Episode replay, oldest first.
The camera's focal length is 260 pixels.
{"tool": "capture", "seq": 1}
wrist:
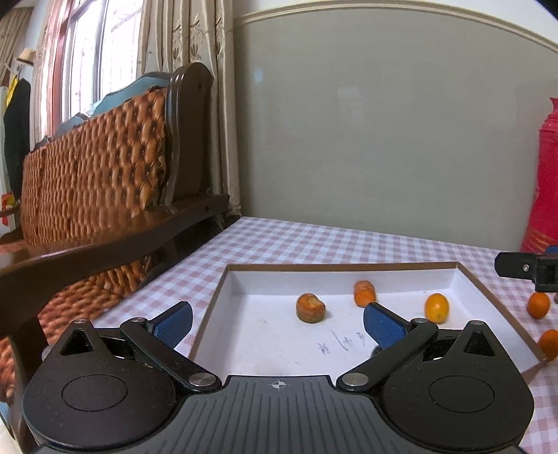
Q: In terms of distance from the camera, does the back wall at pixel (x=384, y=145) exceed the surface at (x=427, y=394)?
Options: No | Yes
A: Yes
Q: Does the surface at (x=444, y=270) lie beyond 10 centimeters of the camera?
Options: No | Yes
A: Yes
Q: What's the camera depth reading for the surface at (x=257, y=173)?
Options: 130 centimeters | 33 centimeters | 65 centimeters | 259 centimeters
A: 65 centimeters
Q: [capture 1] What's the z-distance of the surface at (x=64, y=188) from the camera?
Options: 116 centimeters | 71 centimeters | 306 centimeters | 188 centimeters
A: 71 centimeters
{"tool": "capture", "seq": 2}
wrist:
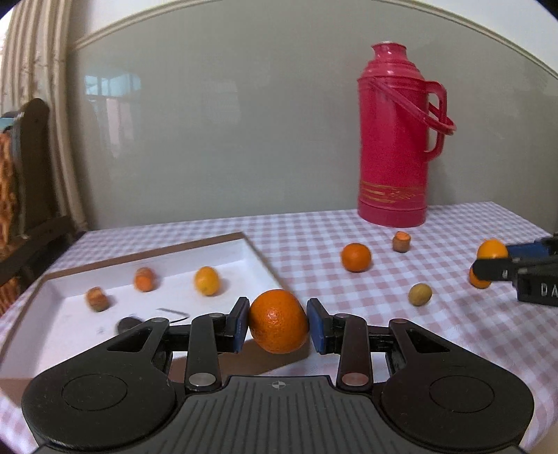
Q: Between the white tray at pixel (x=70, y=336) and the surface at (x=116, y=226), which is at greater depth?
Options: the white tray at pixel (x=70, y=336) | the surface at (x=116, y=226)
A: the surface at (x=116, y=226)
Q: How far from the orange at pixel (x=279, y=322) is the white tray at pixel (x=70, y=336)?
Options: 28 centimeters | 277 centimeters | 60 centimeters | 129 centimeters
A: 28 centimeters
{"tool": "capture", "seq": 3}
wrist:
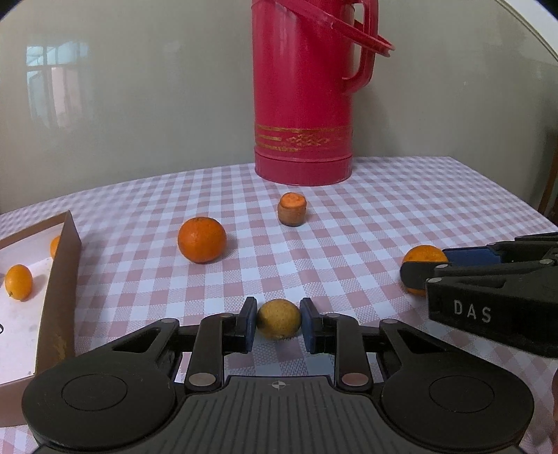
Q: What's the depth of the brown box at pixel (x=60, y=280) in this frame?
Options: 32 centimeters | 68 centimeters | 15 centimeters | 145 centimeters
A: 15 centimeters
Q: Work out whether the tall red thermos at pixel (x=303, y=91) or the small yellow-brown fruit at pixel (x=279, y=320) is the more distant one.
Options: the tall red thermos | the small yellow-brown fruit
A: the tall red thermos
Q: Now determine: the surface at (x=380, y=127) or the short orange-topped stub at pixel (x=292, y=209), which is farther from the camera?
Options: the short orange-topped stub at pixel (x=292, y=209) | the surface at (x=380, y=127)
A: the surface at (x=380, y=127)
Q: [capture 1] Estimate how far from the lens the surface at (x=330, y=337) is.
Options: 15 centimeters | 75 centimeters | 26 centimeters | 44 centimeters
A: 26 centimeters
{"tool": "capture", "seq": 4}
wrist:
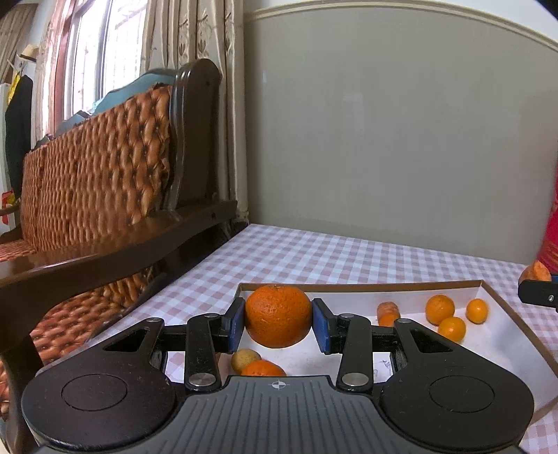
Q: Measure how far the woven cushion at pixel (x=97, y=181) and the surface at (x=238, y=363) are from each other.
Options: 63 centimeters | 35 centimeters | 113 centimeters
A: 63 centimeters
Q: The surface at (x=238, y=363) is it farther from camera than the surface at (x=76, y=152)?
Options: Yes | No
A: No
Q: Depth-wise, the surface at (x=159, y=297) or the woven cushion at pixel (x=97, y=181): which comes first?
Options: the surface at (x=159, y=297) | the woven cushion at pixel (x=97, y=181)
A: the surface at (x=159, y=297)
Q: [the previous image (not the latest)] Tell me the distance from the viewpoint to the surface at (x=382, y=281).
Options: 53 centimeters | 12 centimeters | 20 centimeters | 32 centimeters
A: 20 centimeters
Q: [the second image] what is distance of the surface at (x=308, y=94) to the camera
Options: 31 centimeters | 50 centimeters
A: 50 centimeters
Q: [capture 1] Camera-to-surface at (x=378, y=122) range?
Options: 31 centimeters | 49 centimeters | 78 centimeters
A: 49 centimeters
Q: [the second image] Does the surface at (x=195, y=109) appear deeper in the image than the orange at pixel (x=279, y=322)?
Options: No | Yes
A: Yes
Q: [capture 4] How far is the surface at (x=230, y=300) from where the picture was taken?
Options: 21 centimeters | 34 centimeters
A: 34 centimeters
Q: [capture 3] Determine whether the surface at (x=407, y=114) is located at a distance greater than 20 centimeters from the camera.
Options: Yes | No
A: Yes
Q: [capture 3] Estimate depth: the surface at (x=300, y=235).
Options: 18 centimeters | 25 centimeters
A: 25 centimeters
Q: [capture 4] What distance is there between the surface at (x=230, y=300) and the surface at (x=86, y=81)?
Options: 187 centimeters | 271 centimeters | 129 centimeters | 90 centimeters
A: 187 centimeters
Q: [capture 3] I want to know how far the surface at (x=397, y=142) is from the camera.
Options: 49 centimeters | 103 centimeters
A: 49 centimeters
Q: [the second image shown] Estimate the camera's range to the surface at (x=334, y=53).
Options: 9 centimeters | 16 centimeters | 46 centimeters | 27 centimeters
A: 46 centimeters
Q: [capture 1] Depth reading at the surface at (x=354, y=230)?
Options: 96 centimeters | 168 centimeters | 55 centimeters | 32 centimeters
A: 55 centimeters
